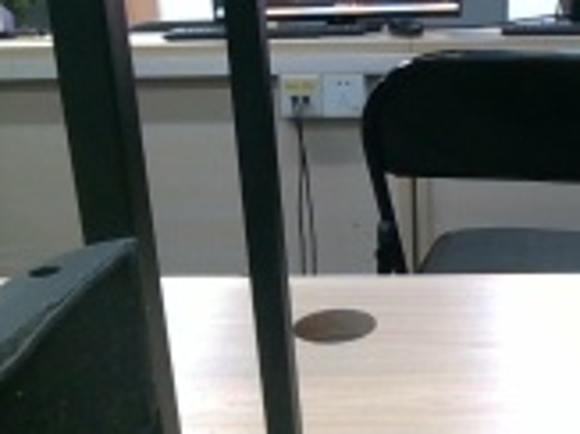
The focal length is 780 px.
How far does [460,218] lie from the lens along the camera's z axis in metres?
1.518

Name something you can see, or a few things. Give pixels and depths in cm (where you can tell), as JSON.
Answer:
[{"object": "black folding chair", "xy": [539, 158], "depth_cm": 92.5}, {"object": "rack post", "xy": [97, 204]}]

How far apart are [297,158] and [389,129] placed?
67.3cm

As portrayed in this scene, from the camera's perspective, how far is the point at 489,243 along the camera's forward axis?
4.014 ft

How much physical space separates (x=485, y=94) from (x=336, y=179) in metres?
0.733

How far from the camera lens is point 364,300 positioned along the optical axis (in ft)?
1.611

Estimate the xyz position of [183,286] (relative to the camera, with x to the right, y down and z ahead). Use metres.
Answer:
(-0.068, 0.046, 0.544)

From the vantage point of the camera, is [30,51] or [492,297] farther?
[30,51]

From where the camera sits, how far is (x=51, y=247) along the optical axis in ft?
5.857

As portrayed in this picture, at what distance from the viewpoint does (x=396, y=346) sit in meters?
0.423

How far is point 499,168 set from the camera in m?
0.950

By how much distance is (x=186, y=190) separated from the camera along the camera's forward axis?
168.8 cm

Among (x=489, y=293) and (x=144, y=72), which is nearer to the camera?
(x=489, y=293)

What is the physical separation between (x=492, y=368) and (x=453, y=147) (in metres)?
0.600

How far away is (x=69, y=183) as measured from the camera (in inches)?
68.35

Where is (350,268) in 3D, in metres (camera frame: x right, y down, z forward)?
(0.134, 0.110, 1.667)

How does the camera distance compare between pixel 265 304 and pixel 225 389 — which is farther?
pixel 225 389

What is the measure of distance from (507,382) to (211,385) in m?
0.147
